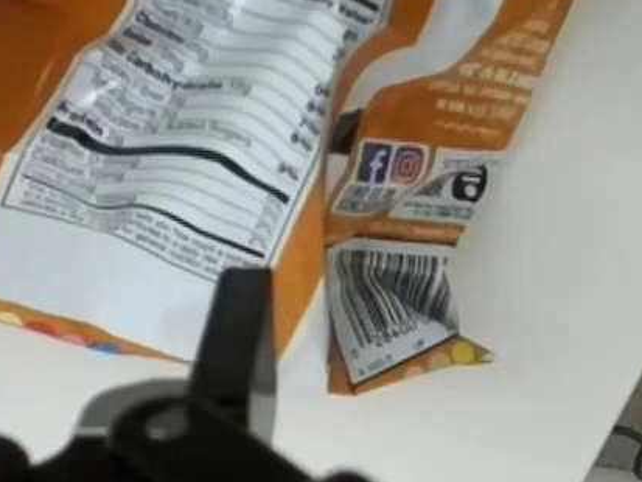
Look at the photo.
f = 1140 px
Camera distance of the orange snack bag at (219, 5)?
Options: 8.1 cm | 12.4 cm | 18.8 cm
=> 18.8 cm
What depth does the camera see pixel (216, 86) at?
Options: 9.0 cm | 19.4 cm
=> 19.4 cm
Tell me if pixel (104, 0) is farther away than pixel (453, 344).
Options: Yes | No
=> No
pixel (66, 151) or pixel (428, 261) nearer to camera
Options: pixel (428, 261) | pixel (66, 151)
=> pixel (66, 151)
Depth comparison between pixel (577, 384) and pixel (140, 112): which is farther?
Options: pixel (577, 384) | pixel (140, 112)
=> pixel (577, 384)
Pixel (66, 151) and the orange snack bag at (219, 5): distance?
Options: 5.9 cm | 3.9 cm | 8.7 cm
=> 3.9 cm
